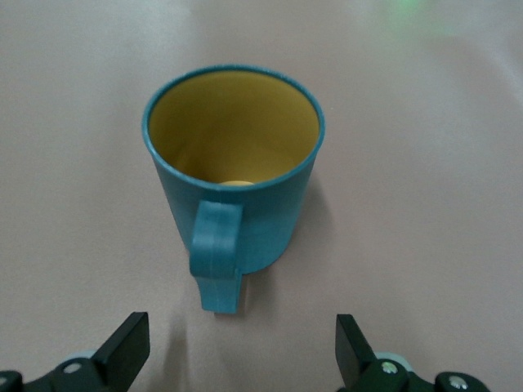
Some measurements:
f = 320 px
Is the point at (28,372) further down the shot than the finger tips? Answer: Yes.
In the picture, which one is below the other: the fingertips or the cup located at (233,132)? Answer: The fingertips appear below the cup located at (233,132) in the picture.
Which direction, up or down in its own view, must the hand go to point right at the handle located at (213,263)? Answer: Shift up, then it points at the handle located at (213,263).
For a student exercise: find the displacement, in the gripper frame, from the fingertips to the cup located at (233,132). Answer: To get to the cup: 9mm left, 101mm up and 42mm forward.
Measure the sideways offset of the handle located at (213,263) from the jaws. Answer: It's 8mm left.
